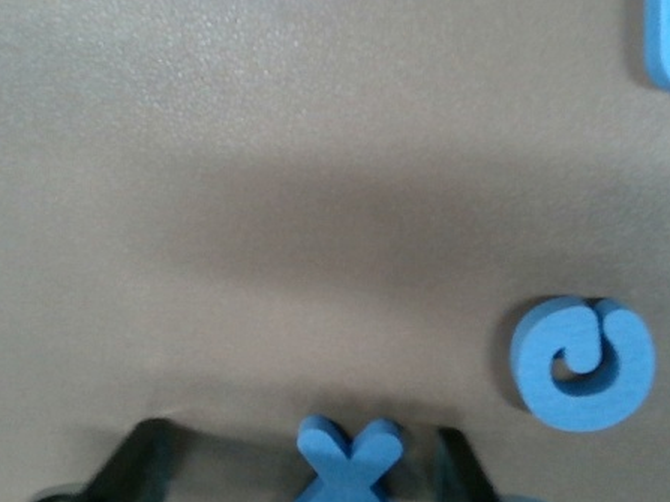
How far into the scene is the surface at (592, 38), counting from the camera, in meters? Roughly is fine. Maybe 0.13 meters.
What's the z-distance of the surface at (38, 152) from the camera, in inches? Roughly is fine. Depth: 5 inches.
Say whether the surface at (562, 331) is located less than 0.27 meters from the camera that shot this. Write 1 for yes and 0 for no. 1
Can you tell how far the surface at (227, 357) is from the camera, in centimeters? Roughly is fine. The surface at (227, 357) sits about 15 centimeters away.
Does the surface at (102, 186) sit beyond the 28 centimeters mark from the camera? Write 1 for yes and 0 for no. 0
